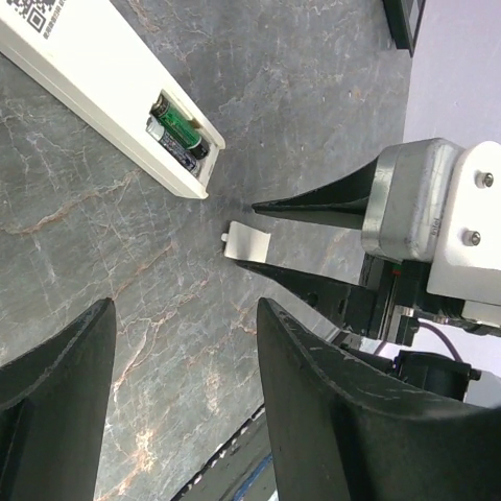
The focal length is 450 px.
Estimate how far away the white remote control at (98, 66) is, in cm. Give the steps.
True size ≈ 3.8 cm
Endpoints: (66, 106), (131, 27)
Apparent size = sqrt((131 - 66)^2 + (106 - 27)^2) = 102 px
Distance = focal length * true size / apparent size = 450 * 3.8 / 102 = 16.8 cm
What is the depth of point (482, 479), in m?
0.039
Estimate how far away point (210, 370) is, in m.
0.308
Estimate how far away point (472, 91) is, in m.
0.643
